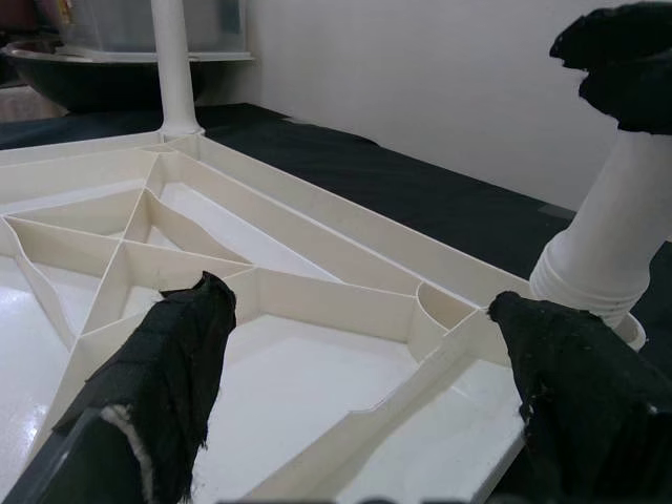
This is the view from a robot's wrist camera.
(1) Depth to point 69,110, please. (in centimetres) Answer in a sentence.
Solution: Point 69,110 appears at a camera distance of 76.7 centimetres.
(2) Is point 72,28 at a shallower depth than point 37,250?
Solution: no
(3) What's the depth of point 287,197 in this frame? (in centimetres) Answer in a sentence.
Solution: The distance between the camera and point 287,197 comes out to 41.1 centimetres.
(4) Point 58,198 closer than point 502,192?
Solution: yes
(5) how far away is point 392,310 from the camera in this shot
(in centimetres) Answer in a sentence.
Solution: The camera sees point 392,310 at a depth of 25.2 centimetres.
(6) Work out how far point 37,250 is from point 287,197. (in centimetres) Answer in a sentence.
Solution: Measured in 3D, the distance from point 37,250 to point 287,197 is 20.2 centimetres.
